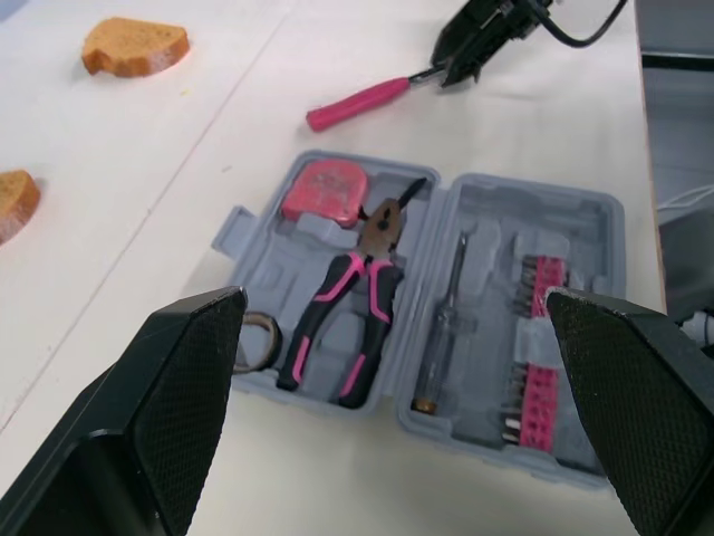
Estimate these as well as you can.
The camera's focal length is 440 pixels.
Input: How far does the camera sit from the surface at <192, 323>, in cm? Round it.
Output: 7cm.
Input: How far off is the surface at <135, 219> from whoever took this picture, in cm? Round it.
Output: 37cm.
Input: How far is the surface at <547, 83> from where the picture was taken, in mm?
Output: 423mm.
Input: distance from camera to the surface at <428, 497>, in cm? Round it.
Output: 23cm.
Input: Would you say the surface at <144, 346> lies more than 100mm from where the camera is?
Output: No.
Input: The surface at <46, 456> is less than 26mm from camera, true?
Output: No.
